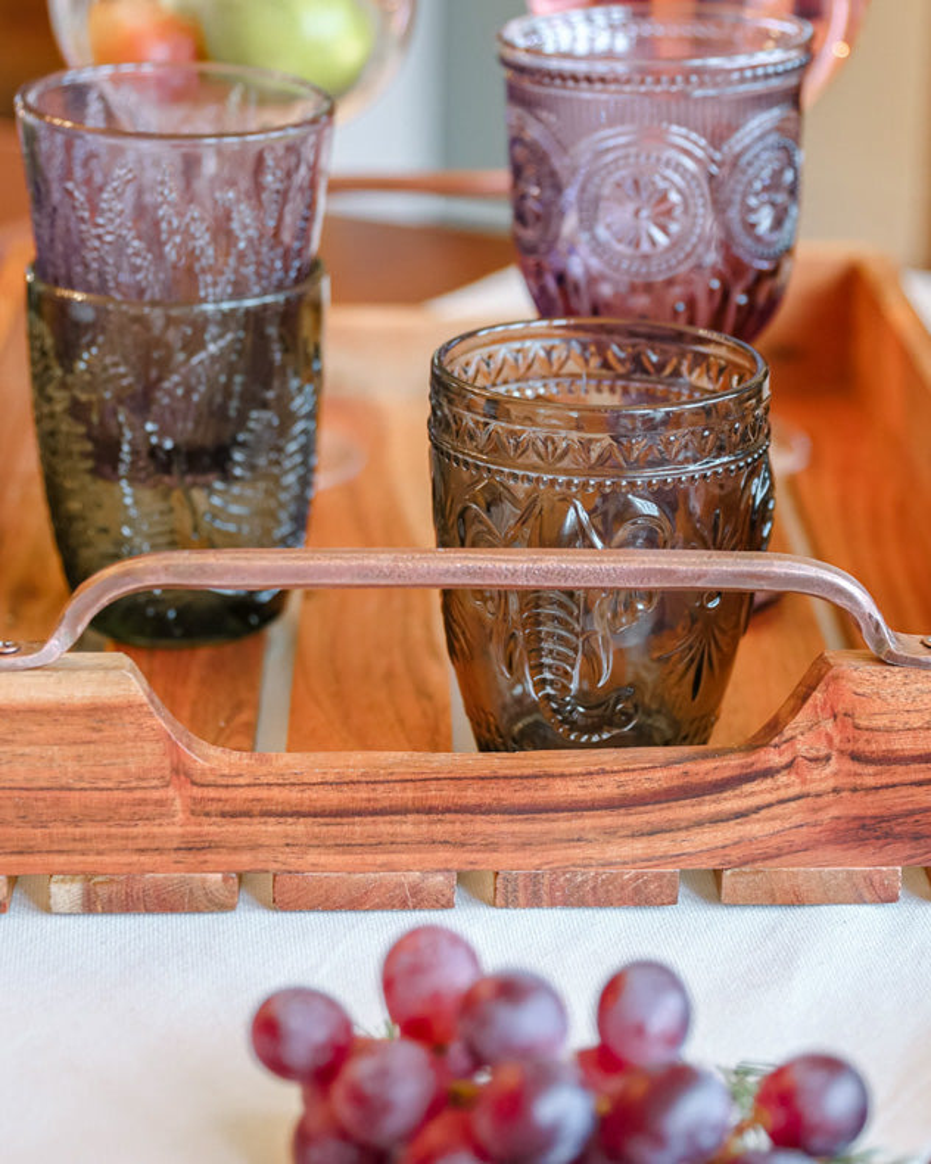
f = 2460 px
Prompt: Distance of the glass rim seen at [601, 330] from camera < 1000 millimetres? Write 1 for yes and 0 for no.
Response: 1

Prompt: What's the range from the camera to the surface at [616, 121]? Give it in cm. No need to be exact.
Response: 72

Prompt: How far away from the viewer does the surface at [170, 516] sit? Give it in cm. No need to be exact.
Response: 69

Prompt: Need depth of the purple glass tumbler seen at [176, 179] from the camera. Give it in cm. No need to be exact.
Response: 66

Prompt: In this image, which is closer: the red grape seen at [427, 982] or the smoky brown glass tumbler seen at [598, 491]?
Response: red grape

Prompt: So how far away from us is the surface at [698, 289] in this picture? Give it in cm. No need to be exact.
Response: 75

